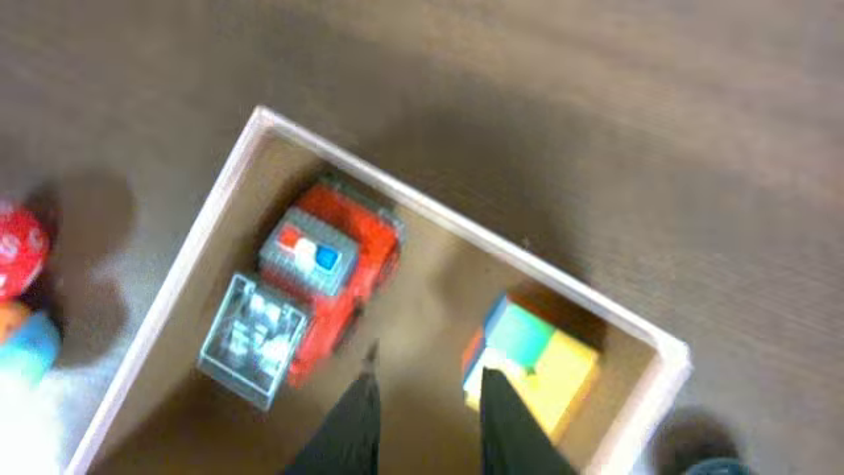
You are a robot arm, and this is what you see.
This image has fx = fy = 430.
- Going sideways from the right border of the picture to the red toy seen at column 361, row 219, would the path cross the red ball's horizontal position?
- No
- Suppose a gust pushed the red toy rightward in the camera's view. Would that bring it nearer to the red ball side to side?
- No
